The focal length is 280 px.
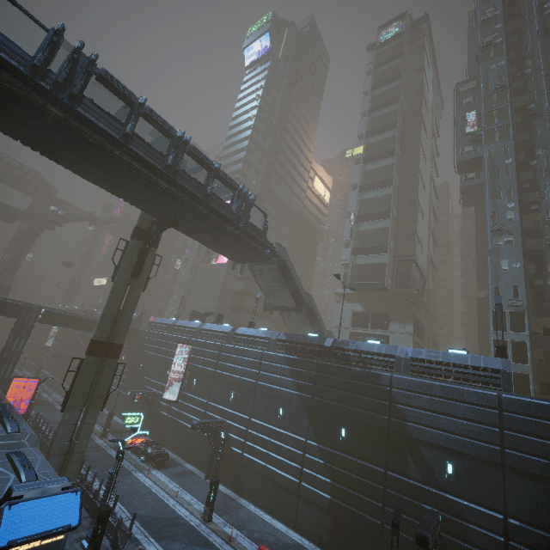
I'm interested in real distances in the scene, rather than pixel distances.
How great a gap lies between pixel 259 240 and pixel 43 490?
19.4 metres

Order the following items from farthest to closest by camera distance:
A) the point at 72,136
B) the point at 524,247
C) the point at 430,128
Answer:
the point at 430,128, the point at 524,247, the point at 72,136

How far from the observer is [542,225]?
30.3 meters

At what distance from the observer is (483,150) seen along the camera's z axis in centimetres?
3522

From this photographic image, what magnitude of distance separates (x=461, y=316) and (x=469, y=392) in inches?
2906

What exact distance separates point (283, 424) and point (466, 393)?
13855 millimetres

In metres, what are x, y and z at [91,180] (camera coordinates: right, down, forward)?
(-12.24, -6.33, 18.34)

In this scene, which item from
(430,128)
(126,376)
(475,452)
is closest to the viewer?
(475,452)

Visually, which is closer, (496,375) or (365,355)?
(496,375)

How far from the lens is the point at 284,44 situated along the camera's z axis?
71.0 metres

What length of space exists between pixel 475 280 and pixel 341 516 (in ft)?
260

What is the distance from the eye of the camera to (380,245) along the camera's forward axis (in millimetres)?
41875

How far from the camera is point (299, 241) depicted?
7031 centimetres

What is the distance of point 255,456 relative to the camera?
924 inches

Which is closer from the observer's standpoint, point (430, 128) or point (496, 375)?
point (496, 375)

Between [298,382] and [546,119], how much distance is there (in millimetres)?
41445

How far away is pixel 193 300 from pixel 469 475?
48.6 metres

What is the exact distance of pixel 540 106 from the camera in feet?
113

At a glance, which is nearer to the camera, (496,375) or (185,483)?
(496,375)

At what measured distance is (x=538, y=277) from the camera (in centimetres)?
2883

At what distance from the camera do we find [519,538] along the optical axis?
538 inches

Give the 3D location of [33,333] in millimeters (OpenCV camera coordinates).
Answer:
(-64492, 15693, 73312)

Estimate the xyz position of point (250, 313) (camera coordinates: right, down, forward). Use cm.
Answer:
(-479, 747, 5375)
